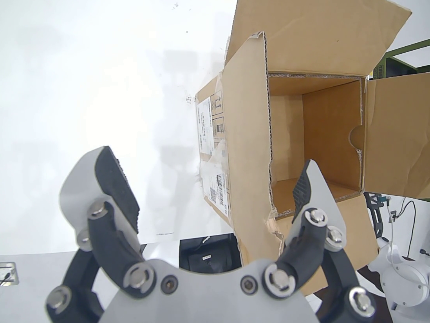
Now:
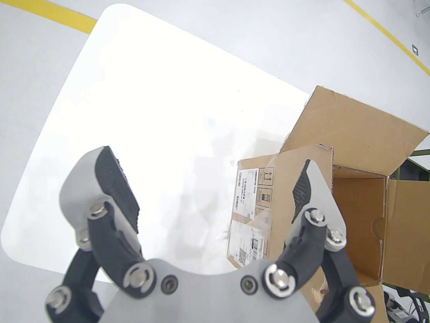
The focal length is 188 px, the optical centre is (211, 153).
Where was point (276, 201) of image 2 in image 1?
[228, 130]
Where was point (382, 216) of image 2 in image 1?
[360, 123]
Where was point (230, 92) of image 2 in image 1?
[166, 9]
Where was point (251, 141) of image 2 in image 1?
[206, 69]
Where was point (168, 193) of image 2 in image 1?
[122, 148]
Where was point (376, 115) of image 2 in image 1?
out of view
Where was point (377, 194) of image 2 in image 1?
[355, 101]
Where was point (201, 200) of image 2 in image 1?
[162, 148]
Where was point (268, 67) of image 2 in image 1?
out of view
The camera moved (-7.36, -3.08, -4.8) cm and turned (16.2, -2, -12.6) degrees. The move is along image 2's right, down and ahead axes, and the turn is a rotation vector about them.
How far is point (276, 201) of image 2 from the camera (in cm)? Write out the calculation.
Match in image 1: (228, 130)
Lens distortion: small
With the camera's turn undone = (228, 130) rotated by (-16.2, 2, 12.6) degrees = (234, 188)
Parallax in x = 234 - 276 = -42 px
Pixels from centre = 234 - 211 = 23 px
Depth = (focal length · move right - pixels from centre · move ahead) / parallax = (188 · (-7.36) - 23 · (-4.8)) / (-42) = (-1383.68 - (-110.4)) / (-42) = -1273.28 / (-42) = 30.3 cm
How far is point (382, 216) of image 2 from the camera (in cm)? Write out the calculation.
Match in image 1: (360, 123)
Lens distortion: too large to triangulate
Estimated depth ≈ 40.2 cm
